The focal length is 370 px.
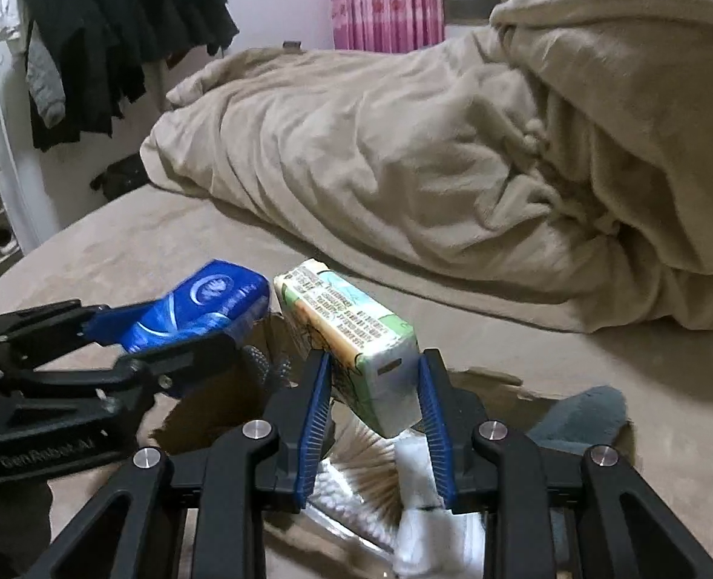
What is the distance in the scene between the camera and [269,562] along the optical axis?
0.591ft

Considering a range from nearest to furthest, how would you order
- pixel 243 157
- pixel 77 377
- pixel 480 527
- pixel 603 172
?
1. pixel 77 377
2. pixel 480 527
3. pixel 603 172
4. pixel 243 157

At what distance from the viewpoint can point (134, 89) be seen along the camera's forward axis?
1317 millimetres

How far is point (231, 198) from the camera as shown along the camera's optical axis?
52.5 centimetres

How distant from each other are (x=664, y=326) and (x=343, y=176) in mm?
383

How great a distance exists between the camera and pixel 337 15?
93.02 inches

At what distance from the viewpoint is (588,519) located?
5.1 centimetres

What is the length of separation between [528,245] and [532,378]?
0.387 ft

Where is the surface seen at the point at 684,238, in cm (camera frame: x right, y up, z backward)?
(28.1, 3.8, -22.7)

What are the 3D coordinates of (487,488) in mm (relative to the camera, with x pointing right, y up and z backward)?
(26, -40, -64)

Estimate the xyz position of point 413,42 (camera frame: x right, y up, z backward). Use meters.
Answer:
(0.390, 1.760, -2.222)

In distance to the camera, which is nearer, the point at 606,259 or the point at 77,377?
the point at 77,377

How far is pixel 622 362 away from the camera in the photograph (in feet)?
0.88

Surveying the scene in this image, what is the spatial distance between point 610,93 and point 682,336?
262 millimetres

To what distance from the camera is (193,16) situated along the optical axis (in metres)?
1.23

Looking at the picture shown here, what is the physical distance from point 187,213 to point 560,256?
21.97 inches

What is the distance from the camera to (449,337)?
0.33 meters

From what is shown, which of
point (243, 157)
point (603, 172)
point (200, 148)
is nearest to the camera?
point (603, 172)

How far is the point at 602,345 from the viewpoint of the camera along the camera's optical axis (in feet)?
0.95

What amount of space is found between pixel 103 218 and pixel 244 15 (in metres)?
2.09

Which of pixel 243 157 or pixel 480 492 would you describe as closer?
pixel 480 492

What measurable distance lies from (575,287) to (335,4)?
303.2 centimetres

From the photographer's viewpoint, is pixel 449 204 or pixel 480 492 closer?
pixel 480 492
